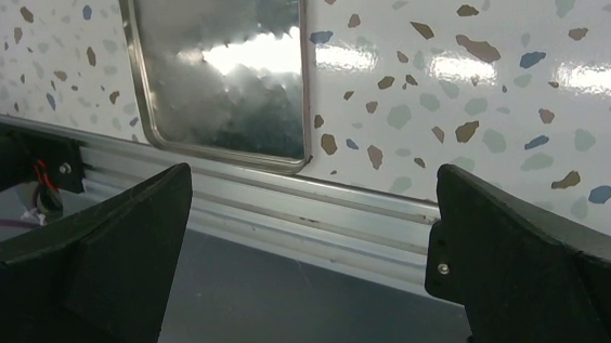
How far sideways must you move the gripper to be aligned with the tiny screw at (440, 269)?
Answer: 100 mm to the right
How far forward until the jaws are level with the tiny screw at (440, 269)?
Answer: 46 mm
